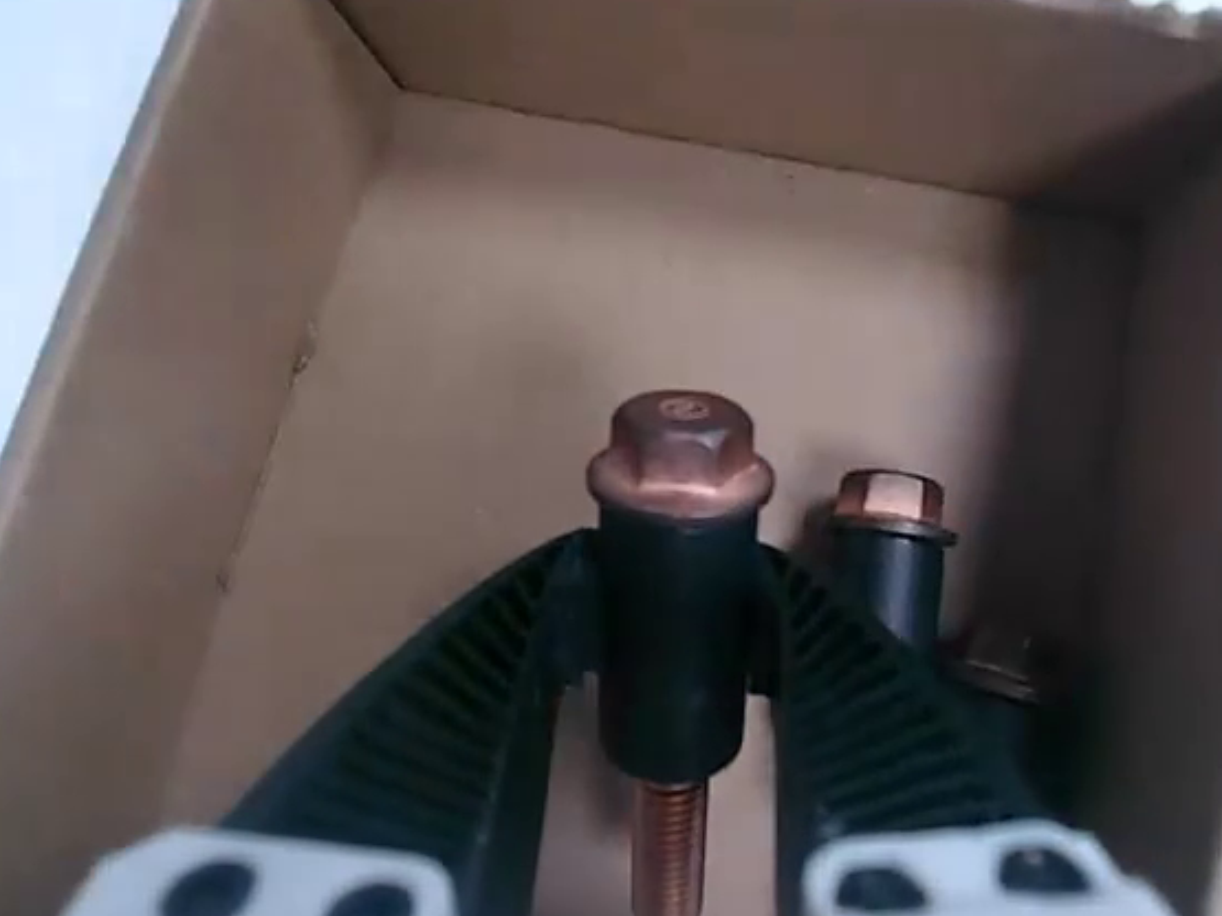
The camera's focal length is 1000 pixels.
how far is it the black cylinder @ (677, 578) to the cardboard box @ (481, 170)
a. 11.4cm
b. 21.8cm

a

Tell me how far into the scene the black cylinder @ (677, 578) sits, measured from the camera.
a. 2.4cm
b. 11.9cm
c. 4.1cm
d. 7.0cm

b

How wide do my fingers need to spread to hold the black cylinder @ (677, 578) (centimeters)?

1.8cm

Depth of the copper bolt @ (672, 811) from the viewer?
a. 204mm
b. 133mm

b

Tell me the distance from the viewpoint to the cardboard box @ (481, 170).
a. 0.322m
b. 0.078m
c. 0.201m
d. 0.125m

c

